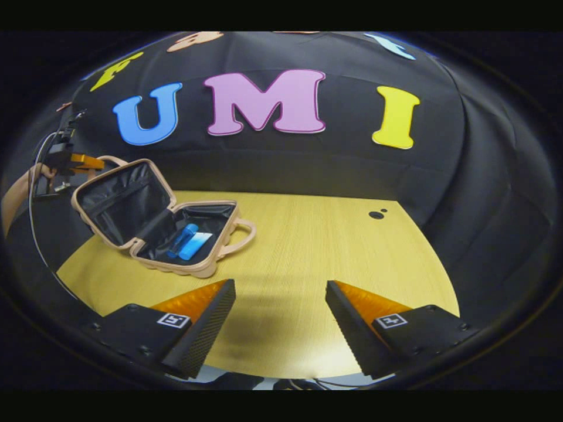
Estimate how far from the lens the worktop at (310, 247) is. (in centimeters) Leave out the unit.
42.8

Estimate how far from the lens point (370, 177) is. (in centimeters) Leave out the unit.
59.4

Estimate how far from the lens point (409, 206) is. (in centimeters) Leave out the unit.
64.5

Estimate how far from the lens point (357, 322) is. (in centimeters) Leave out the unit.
7.1

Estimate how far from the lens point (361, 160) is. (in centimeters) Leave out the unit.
54.7

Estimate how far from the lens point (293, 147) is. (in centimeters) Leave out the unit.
54.8

